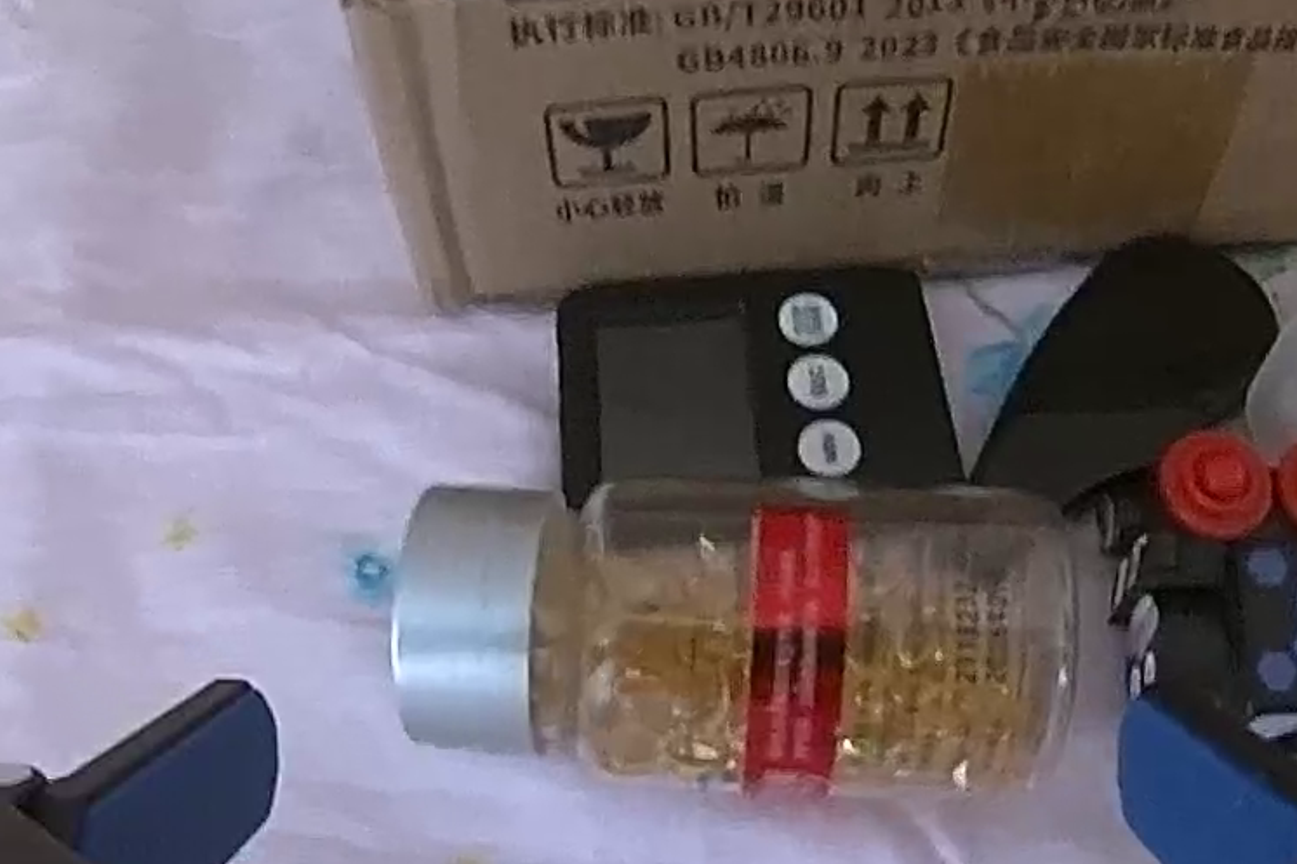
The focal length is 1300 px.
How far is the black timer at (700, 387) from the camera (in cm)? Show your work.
Real size ≈ 6.9 cm
Edges: (559, 395), (943, 375)
Apparent size = √((943 − 559)² + (395 − 375)²) = 385 px
Depth = focal length × real size ÷ apparent size = 1300 × 6.9 ÷ 385 = 23.3 cm
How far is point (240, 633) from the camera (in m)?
0.207
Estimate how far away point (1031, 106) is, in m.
0.215
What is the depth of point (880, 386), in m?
0.228
